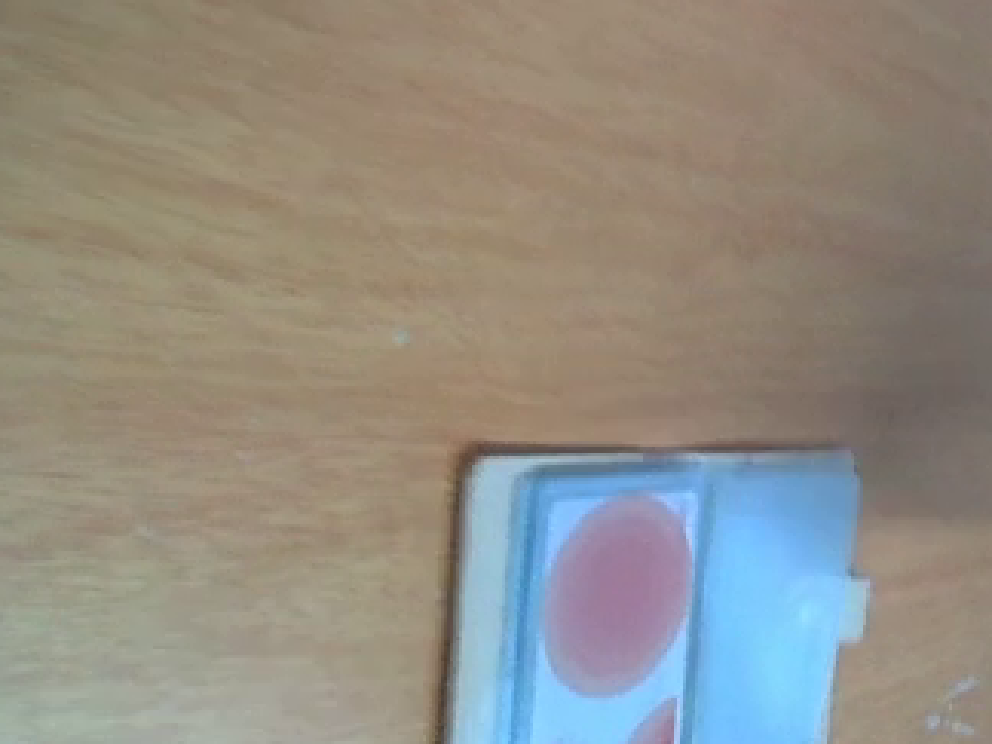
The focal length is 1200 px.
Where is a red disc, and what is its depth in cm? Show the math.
Position in the image: (623, 571)
Edges: (616, 500), (616, 693)
Span in the image = 693 − 500 = 193 px
Actual span ≈ 5.1 cm
Distance from the camera = focal length × actual span ÷ span in the image = 1200 × 5.1 ÷ 193 = 31.7 cm
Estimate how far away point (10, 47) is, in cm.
19.8
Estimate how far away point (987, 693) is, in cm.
49.4
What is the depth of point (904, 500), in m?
0.426
